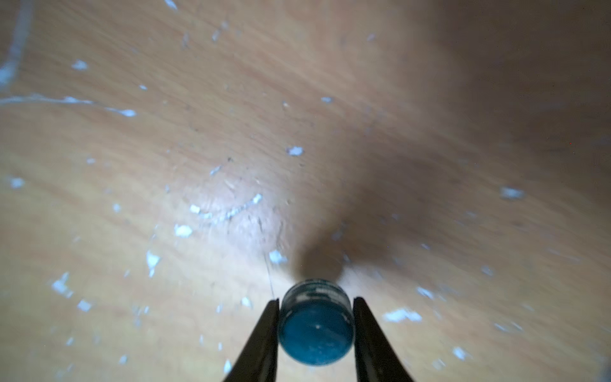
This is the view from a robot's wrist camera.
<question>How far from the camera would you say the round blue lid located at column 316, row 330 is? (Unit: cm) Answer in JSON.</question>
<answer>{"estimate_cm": 7.6}</answer>
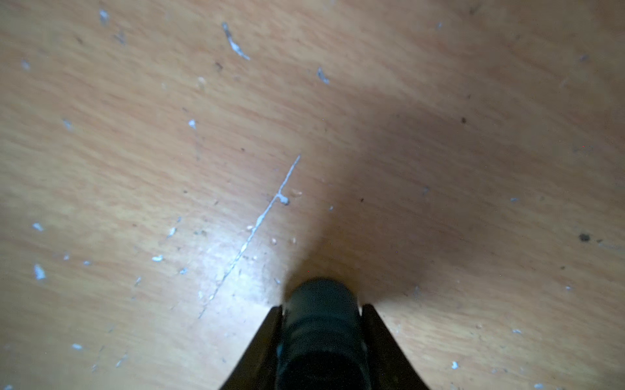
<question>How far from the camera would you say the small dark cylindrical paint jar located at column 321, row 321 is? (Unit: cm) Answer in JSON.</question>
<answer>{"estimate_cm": 7.3}</answer>
